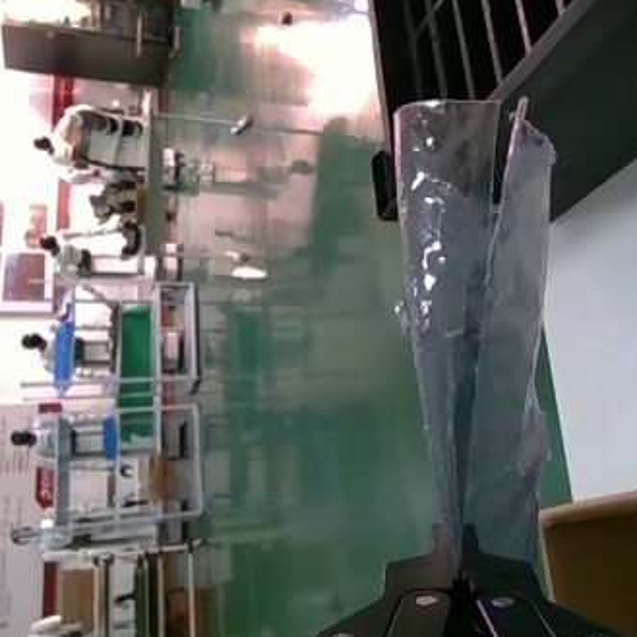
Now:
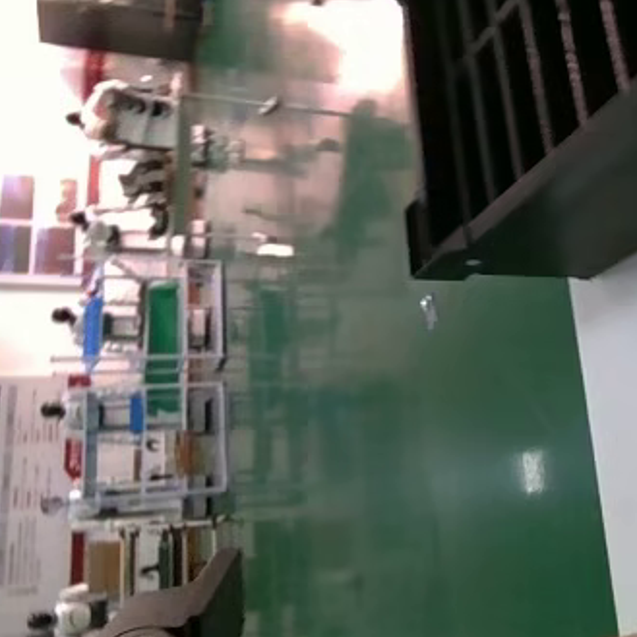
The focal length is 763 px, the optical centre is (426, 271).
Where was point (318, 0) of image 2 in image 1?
[287, 22]
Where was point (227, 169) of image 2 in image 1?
[199, 192]
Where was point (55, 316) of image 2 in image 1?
[25, 342]
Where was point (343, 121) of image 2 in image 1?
[314, 140]
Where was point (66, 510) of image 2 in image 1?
[38, 539]
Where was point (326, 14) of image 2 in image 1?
[295, 37]
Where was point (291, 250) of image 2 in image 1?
[264, 272]
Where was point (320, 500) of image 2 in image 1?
[297, 517]
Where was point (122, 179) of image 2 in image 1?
[93, 200]
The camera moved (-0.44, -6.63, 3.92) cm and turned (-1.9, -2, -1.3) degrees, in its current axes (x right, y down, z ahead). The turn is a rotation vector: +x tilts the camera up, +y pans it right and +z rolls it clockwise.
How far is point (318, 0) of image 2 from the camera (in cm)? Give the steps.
In image 1: (287, 22)
Lens distortion: small
Corrected for the turn = (287, 22) rotated by (1.9, 2, 1.3) degrees = (319, -8)
Shift in y = -8 - 0 = -8 px, too small to triangulate
Estimated depth: about 445.6 cm
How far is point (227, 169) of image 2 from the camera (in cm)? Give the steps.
In image 1: (199, 192)
Lens distortion: small
Corrected for the turn = (199, 192) rotated by (1.9, 2, 1.3) degrees = (229, 162)
Shift in y = 162 - 169 = -7 px, too small to triangulate
Estimated depth: about 659.6 cm
